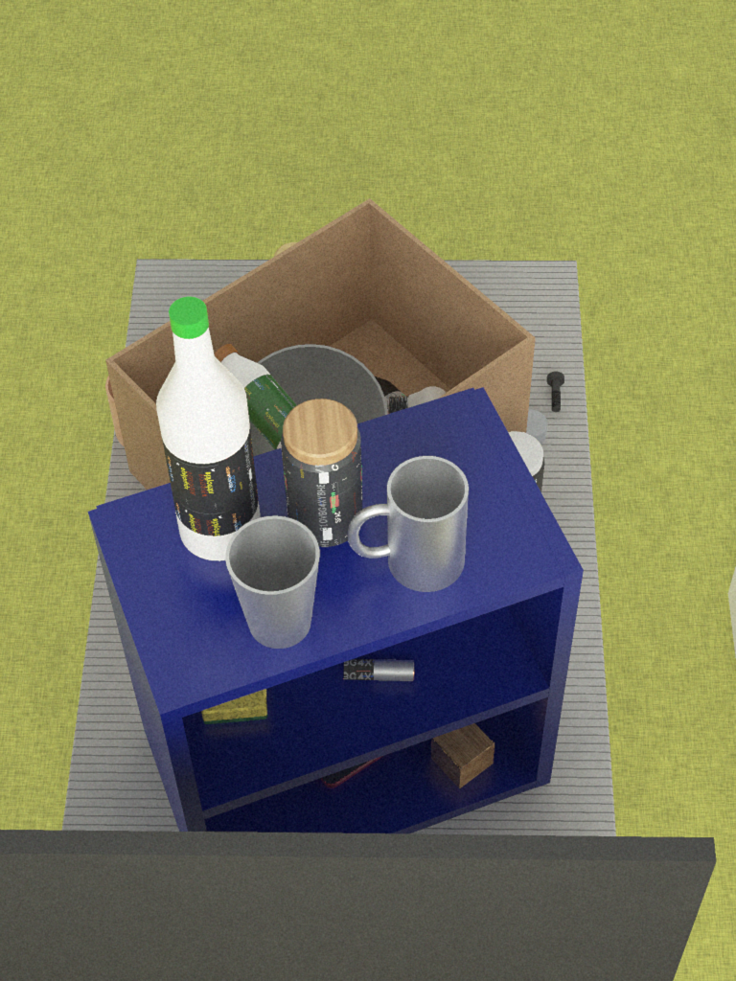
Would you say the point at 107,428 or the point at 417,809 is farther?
the point at 107,428

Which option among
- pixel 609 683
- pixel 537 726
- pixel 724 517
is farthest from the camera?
pixel 724 517

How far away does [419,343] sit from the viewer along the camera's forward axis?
225.3 centimetres

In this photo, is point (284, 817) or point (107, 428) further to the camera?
point (107, 428)

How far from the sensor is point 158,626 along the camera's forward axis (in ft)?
5.078

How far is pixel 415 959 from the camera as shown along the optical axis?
4.972ft

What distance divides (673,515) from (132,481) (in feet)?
4.367

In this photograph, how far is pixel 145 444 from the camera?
2068 millimetres

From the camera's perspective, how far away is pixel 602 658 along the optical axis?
2020 mm

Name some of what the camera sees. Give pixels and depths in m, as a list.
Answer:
- cup (275, 568): 1.530 m
- mug (419, 540): 1.498 m

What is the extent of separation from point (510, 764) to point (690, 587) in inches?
49.58

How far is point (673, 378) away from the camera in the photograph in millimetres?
3384

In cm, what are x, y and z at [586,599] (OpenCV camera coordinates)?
(26.1, 13.0, 206.8)

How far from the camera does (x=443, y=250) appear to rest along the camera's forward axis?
3.592 meters

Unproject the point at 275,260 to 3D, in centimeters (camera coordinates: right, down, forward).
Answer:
(-11.2, -27.9, 209.6)

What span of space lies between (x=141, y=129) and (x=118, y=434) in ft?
5.842

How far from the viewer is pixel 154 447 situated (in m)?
2.046
